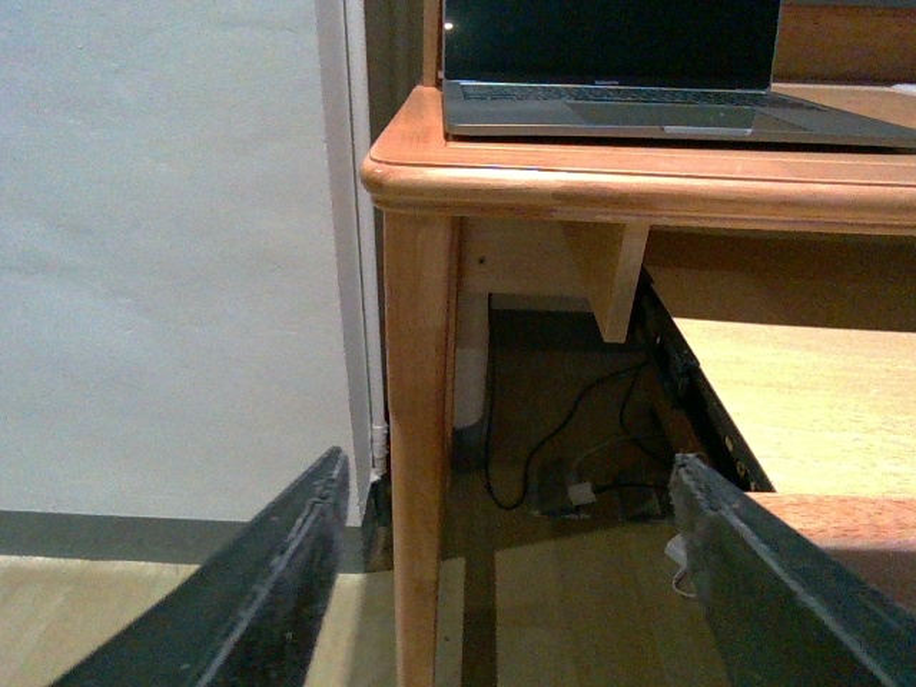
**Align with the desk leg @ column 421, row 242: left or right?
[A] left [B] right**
A

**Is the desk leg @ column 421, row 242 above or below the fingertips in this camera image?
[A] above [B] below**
A

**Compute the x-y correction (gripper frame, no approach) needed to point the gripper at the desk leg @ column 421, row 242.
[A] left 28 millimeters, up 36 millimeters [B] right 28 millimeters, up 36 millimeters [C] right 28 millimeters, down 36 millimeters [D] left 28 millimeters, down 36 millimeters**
D

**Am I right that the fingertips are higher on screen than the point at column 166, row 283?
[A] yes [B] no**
B

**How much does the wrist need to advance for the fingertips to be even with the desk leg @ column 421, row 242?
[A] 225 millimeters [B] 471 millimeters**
A

